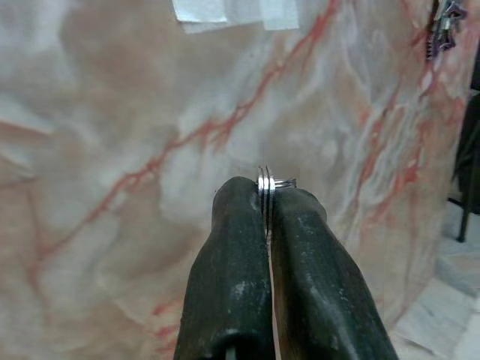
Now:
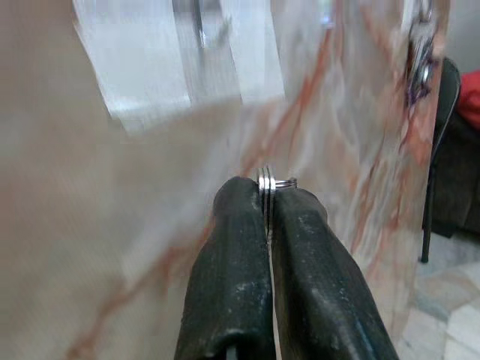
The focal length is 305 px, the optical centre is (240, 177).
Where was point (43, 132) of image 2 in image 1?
[141, 24]
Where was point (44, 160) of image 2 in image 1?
[141, 41]
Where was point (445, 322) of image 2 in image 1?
[473, 298]
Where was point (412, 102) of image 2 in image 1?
[435, 54]
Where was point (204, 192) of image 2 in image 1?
[233, 87]
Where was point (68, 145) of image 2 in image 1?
[154, 34]
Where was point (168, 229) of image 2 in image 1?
[207, 107]
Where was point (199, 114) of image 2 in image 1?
[232, 29]
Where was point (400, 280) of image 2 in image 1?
[419, 235]
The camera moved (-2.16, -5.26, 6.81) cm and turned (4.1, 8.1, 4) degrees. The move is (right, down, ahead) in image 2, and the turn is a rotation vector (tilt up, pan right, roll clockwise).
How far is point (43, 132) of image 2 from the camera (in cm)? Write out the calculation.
Match in image 1: (141, 24)
Lens distortion: small
With the camera's turn undone = (141, 24) rotated by (-4.1, -8.1, -4) degrees = (85, 51)
Disparity in y = 51 - 132 = -81 px
Pixels from centre = 51 - 177 = -126 px
Depth = (focal length · move down - pixels from centre · move ahead) / disparity = (305 · (-5.26) - (-126) · 6.81) / (-81) = (-1604.3 - (-858.06)) / (-81) = -746.24 / (-81) = 9.2 cm
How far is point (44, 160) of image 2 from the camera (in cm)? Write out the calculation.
Match in image 1: (141, 41)
Lens distortion: small
With the camera's turn undone = (141, 41) rotated by (-4.1, -8.1, -4) degrees = (85, 68)
Disparity in y = 68 - 160 = -92 px
Pixels from centre = 68 - 177 = -109 px
Depth = (focal length · move down - pixels from centre · move ahead) / disparity = (305 · (-5.26) - (-109) · 6.81) / (-92) = (-1604.3 - (-742.29)) / (-92) = -862.01 / (-92) = 9.4 cm
